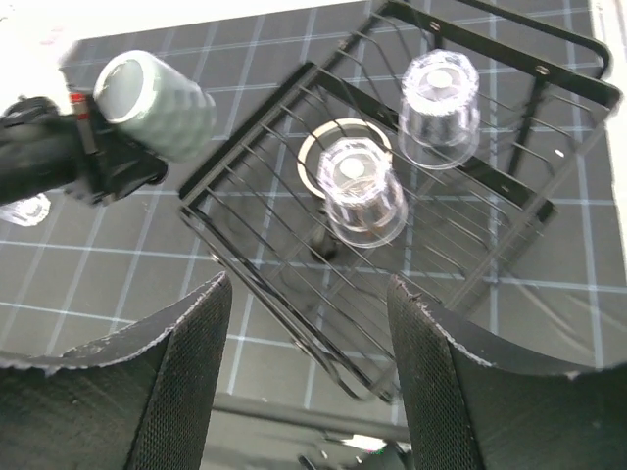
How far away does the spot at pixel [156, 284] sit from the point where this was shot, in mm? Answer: About 583 mm
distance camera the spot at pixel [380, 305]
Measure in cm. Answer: About 48.4 cm
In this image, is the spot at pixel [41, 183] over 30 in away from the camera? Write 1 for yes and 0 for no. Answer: 0
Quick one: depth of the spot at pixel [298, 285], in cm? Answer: About 52.2 cm
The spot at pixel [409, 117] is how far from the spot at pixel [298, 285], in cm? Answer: About 29.7 cm
